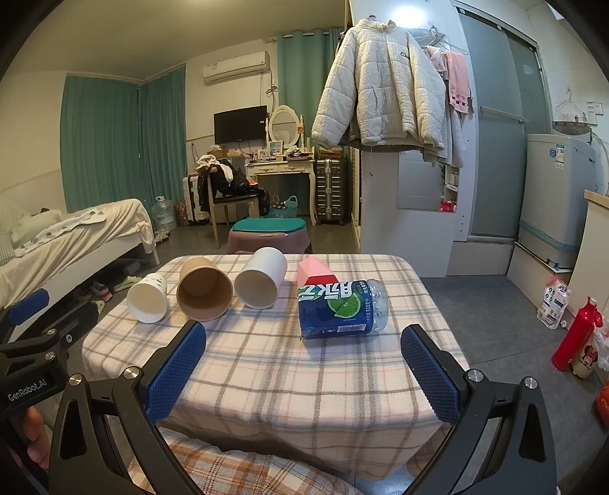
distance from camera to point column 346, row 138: 1.0 m.
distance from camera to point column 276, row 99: 2.4 m.
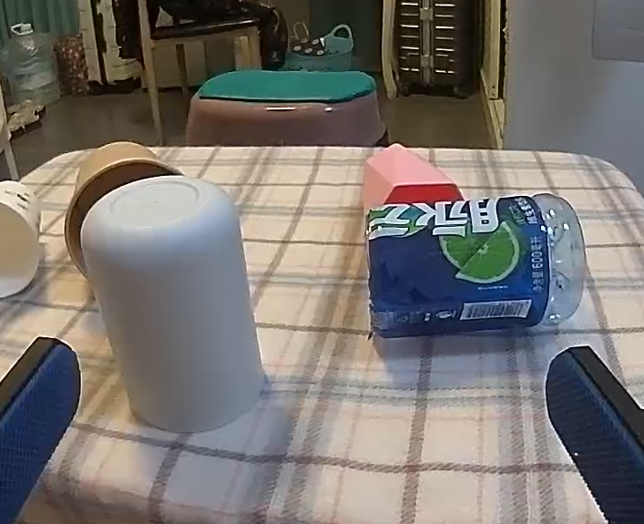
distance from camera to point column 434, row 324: 0.3 m.
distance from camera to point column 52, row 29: 3.1 m.
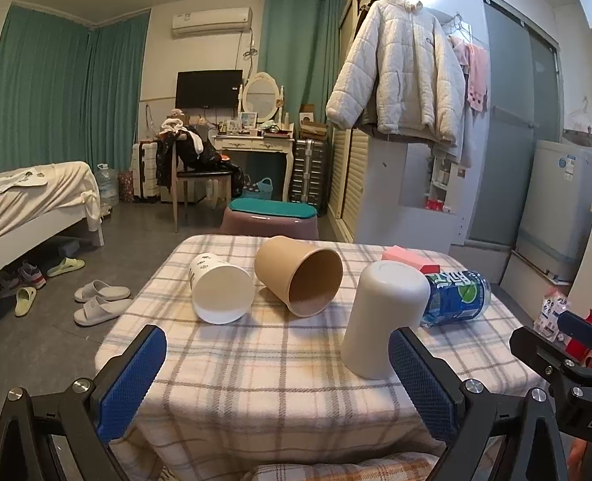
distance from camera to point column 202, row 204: 2.6 m.
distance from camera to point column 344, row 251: 0.5 m.
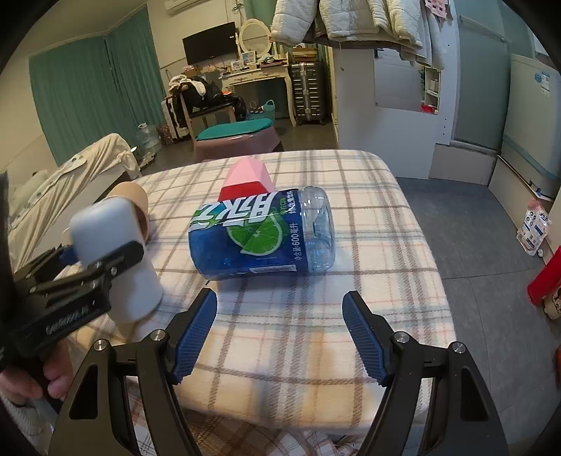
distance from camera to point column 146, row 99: 2.4 m.
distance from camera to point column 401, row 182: 1.1 m.
